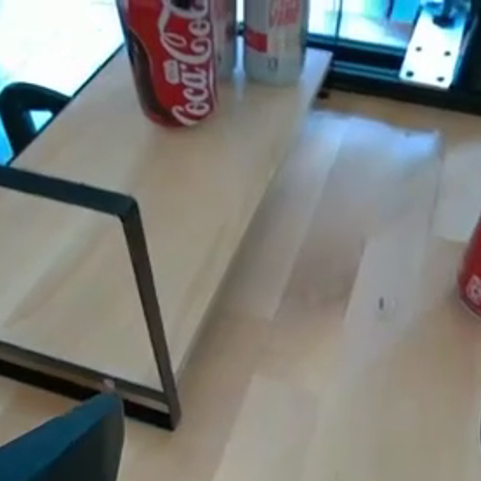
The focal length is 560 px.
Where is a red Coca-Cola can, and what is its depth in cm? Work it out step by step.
Location: (167, 25)
Opposite edges: (133, 64), (214, 61)
Size in pixels = √((214 - 133)² + (64 - 61)²) = 81 px
True size ≈ 6.2 cm
Depth = focal length × true size / size in pixels = 560 × 6.2 / 81 = 42.9 cm
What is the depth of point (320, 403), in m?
0.36
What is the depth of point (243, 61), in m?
0.51
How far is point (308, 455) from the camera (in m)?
0.34
